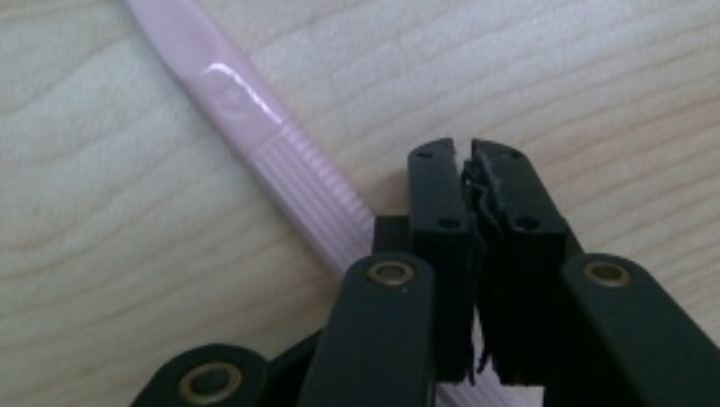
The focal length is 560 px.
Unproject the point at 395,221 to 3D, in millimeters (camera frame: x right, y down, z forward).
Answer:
(6, 3, 88)

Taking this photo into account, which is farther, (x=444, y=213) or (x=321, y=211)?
(x=321, y=211)

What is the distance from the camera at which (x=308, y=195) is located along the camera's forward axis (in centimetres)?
10.8

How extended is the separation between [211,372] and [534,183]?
0.052 metres

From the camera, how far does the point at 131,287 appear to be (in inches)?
4.21

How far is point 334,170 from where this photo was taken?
108 mm

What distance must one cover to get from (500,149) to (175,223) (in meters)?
0.061

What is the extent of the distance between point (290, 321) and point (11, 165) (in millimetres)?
58

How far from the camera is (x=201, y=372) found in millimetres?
63

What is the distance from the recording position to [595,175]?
11.4 centimetres

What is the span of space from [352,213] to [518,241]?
0.041m

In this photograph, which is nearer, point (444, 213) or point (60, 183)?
point (444, 213)

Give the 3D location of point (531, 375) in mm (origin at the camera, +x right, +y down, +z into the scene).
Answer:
(26, 26, 82)

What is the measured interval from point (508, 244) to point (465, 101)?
0.044 metres

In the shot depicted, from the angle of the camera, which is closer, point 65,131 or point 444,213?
point 444,213

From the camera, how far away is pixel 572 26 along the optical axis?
11.4 centimetres

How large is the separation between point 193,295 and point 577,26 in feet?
0.312

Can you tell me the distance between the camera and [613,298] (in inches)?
2.60

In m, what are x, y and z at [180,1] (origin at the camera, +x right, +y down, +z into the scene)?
(-0.034, -0.039, 0.107)

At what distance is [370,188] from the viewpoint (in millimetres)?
111

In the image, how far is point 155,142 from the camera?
107mm
